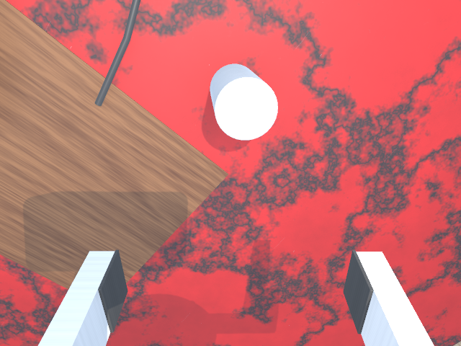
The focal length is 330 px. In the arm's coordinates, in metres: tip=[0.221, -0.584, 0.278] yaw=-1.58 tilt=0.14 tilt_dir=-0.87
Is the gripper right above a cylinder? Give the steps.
Cylinder: pixel (243, 102)
Where the gripper would land: (212, 129)
Offset right in the image ≈ 0.018 m
Offset up in the image ≈ 0.042 m
Image right, in the arm's axes = (cos(yaw), sin(yaw)) = (cos(-1.58), sin(-1.58)) = (-0.009, -1.000)
Image up, in the arm's axes = (-sin(yaw), cos(yaw)) = (1.000, -0.009)
Move = offset right × image right + offset up × image up = 0.018 × (-0.009, -1.000) + 0.042 × (1.000, -0.009) = (0.042, -0.018) m
Target = tip + move = (0.221, -0.584) + (0.042, -0.018) = (0.263, -0.602) m
Distance to move = √(0.042² + (-0.018)²) = 0.046 m
Lined up (within 0.02 m)? 0.046 ≥ 0.02, so no
